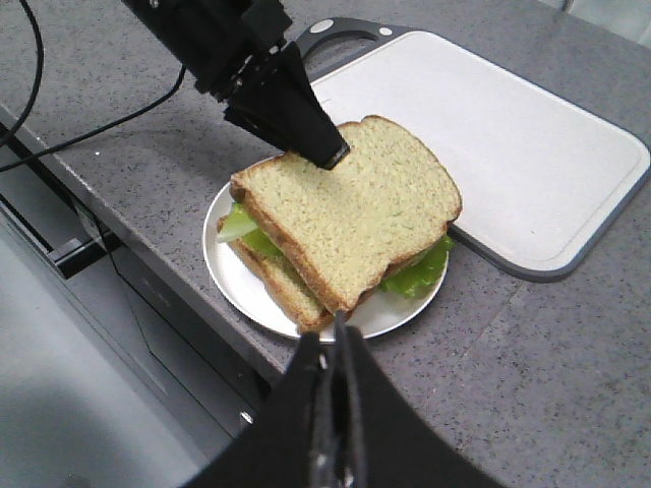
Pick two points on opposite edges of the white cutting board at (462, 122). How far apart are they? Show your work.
True size ≈ 30.5 cm
Opposite edges: (370, 52), (602, 228)
Apparent size = √((602 - 370)² + (228 - 52)²) = 291 px
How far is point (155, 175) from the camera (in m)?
0.429
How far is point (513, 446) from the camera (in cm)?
30.6
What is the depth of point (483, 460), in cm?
30.0
